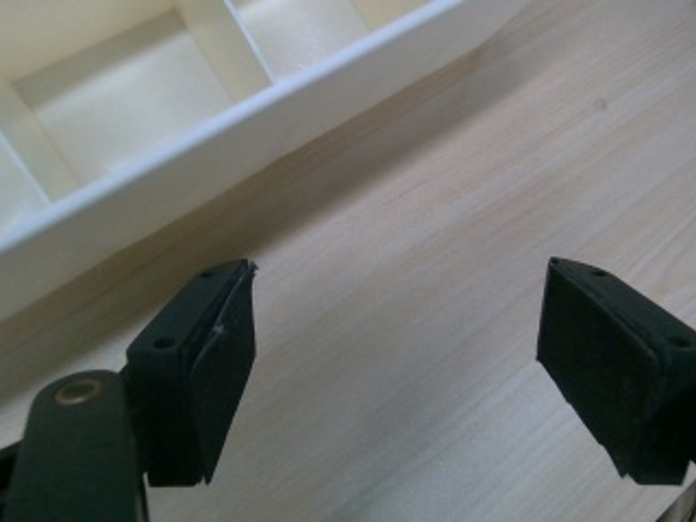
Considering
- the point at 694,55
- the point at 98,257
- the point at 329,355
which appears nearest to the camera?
the point at 98,257

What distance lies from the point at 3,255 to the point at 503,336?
158 millimetres

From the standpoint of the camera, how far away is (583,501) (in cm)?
18.4

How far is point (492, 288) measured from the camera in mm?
180

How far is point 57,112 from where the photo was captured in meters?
0.147

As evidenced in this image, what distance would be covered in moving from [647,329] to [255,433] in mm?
123

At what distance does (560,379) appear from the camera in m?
0.091

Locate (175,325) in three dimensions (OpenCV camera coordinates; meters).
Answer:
(-0.027, 0.010, 0.073)

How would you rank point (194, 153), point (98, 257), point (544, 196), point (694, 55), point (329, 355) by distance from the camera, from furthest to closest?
1. point (694, 55)
2. point (544, 196)
3. point (329, 355)
4. point (98, 257)
5. point (194, 153)

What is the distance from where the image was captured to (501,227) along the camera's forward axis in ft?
0.598

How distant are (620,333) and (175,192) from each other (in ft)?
0.313

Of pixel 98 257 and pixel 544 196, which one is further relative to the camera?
pixel 544 196

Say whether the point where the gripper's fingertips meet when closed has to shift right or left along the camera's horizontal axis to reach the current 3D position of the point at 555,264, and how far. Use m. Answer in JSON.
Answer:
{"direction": "right", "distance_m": 0.031}

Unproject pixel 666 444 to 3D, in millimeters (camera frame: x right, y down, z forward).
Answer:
(47, 27, 68)

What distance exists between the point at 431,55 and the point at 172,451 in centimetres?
12.6

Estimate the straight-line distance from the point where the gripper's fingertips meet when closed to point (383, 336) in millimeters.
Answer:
58

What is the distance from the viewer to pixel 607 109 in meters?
0.198

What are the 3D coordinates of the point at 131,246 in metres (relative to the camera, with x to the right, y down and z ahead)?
(-0.069, -0.004, 0.150)

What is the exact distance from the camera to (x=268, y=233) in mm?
161

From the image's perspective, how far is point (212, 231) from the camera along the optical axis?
6.16 inches

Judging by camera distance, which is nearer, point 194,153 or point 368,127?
point 194,153

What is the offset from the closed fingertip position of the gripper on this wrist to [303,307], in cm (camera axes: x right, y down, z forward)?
(-2.6, 0.8, 4.9)

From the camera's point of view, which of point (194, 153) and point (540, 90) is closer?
point (194, 153)

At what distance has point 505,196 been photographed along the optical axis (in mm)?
184

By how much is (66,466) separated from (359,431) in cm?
12.2

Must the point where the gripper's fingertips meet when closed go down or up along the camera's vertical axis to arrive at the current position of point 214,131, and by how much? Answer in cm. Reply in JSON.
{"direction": "up", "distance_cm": 3.0}

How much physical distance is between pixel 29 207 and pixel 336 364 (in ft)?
0.352
